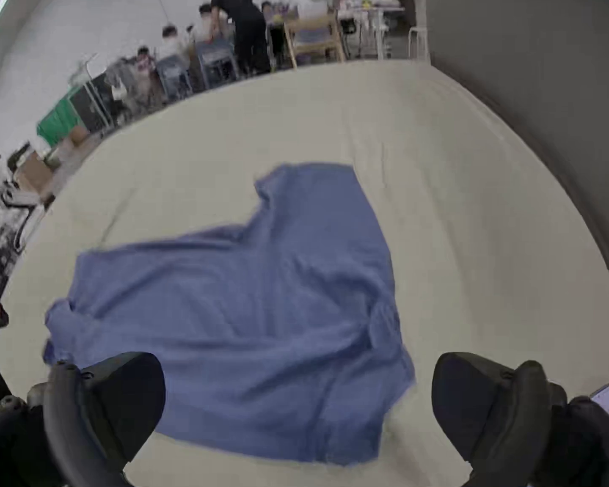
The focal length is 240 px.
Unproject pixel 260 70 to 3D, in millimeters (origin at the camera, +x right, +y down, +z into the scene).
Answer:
(-515, -2087, 2389)

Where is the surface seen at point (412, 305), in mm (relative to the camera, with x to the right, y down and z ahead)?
(127, 73, 259)

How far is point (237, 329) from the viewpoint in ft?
0.91

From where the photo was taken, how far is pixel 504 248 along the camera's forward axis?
0.27m

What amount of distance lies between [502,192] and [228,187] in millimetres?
514

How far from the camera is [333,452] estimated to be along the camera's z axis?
0.18 metres

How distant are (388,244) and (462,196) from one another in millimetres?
166

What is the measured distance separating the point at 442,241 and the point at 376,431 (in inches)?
9.80

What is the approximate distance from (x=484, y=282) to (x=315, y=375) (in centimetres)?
23.7

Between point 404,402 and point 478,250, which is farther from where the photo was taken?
point 478,250

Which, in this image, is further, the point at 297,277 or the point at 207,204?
the point at 207,204

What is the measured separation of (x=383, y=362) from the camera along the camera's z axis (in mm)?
225

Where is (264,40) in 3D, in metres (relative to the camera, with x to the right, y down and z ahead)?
(-0.434, -2.295, 2.063)

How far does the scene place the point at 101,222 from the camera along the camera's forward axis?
0.50 meters

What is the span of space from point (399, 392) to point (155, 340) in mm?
315

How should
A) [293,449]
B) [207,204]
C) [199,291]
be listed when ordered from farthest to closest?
[207,204] → [199,291] → [293,449]

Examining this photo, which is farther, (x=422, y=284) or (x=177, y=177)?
(x=177, y=177)

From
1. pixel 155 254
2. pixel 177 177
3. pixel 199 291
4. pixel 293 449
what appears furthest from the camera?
pixel 177 177

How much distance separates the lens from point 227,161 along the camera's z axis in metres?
0.51

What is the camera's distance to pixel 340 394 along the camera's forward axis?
21.4 cm

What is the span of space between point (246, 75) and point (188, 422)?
339.0 centimetres

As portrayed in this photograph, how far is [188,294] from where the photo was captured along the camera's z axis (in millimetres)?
315

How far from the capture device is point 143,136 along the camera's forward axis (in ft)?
2.81
